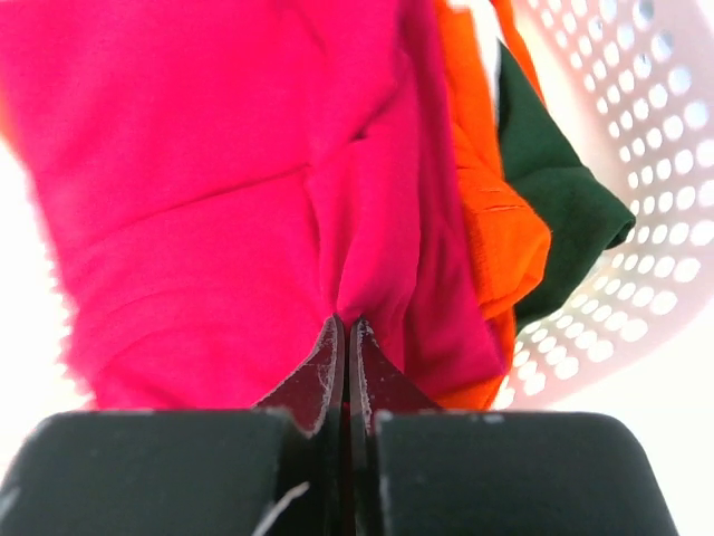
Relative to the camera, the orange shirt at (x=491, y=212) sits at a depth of 14.5 centimetres.
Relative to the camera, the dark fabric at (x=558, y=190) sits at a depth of 17.6 centimetres.
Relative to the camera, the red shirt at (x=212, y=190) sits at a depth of 17.9 centimetres.
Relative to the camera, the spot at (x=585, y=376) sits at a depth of 20.3 centimetres.
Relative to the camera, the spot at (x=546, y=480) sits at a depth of 3.1 centimetres.
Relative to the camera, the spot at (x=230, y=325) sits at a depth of 18.6 centimetres.
